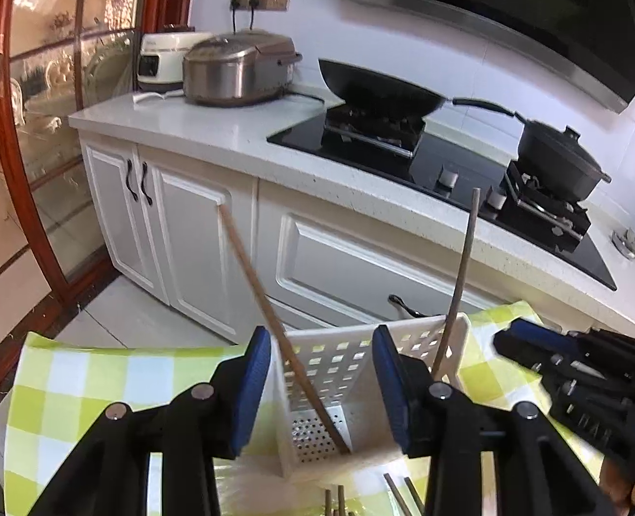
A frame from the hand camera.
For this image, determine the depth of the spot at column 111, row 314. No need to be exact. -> Approximately 1.06 m.
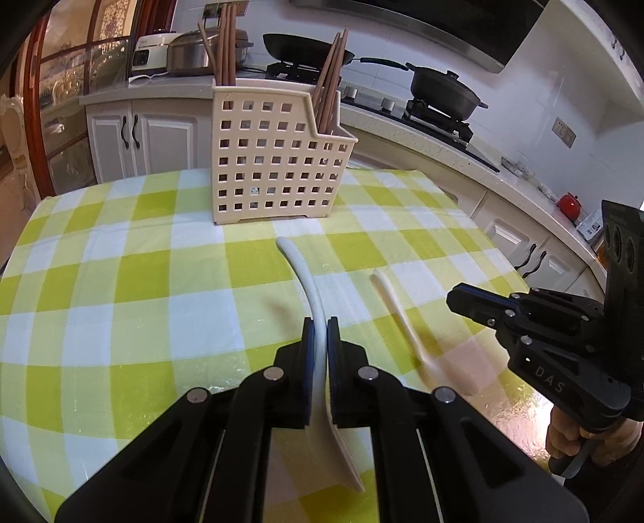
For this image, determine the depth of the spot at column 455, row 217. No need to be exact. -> Approximately 0.42 m.
